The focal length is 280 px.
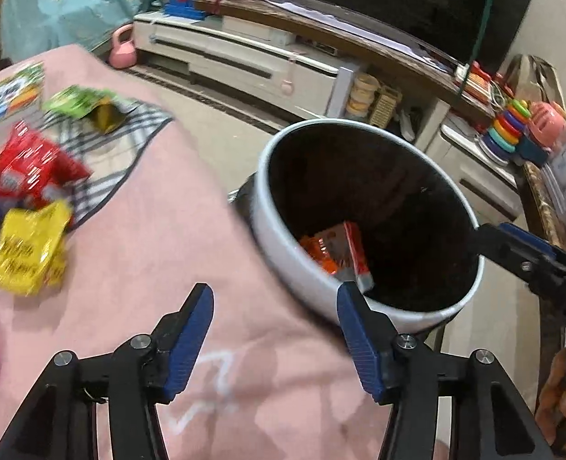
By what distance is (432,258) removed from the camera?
25.7 centimetres

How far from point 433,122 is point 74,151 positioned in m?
1.025

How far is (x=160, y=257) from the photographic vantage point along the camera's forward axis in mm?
171

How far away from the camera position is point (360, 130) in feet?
0.857

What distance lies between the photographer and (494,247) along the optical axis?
127 millimetres

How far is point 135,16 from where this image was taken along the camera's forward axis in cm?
102.2

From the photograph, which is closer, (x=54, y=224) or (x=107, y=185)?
(x=54, y=224)

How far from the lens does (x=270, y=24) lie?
0.831m

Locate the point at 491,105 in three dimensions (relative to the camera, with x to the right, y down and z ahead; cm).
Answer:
(74.0, -42.3, 71.6)

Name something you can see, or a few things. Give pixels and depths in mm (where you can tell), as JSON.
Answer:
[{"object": "yellow packet", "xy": [28, 248]}, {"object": "red packet", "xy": [32, 172], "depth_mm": 125}, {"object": "pink cloth", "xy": [176, 236], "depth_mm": 181}]

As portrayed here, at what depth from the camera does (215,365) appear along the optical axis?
5.56 inches

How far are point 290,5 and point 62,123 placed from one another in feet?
3.409

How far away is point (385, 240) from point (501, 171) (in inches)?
30.41

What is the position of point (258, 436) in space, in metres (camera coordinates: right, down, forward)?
(-0.012, 0.112, 0.122)

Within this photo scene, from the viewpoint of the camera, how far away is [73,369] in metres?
0.058

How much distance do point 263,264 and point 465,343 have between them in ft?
2.233

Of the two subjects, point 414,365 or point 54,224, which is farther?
point 54,224

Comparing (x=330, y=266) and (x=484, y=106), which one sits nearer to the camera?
(x=330, y=266)
